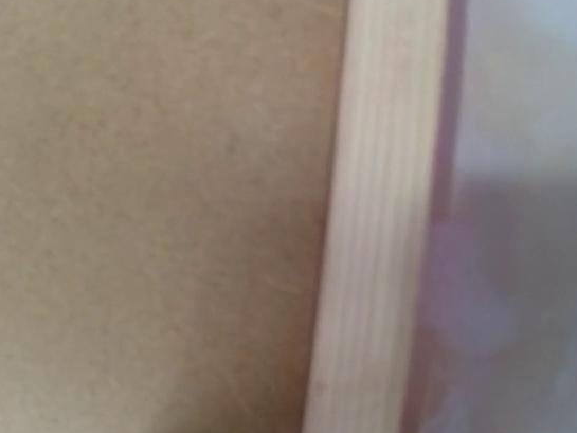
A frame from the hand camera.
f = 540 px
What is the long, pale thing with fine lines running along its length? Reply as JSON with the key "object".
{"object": "wooden strip"}
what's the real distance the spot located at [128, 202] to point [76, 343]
Approximately 1.2 inches.
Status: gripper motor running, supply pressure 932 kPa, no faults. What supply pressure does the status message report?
932 kPa
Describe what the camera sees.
This is a blurry close-up of a flat brown board on the left, next to a pale, grained wooden strip that runs from top to bottom at a slight slant. To the right of the strip is a smooth greyish-purple surface with soft, hazy light patches, which look like reflections.
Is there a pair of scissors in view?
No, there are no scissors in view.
